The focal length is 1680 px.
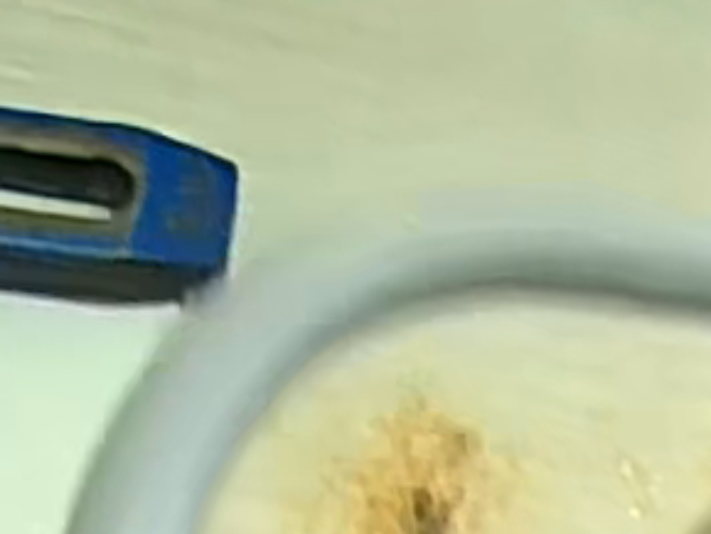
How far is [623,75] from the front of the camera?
570mm

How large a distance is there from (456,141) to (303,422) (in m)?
0.115

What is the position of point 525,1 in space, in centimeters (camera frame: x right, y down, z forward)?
(5.6, -8.9, 57.8)

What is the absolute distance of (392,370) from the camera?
1.627ft

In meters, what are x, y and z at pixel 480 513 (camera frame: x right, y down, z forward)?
(0.035, 0.070, 0.481)

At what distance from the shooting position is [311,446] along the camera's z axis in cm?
47.8

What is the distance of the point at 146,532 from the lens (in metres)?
0.234

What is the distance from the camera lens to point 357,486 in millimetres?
476

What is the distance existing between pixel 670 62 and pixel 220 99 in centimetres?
15.3

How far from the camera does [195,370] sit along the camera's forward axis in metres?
0.250

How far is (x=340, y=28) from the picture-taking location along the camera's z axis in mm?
557

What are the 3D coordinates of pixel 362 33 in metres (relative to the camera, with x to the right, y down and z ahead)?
(0.002, -0.076, 0.558)

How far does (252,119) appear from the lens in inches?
20.70

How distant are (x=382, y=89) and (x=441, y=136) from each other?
0.081 ft

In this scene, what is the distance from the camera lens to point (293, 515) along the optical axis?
0.467 meters

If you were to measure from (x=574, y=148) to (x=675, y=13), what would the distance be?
68 millimetres

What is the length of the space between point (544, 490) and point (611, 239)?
19.8 cm
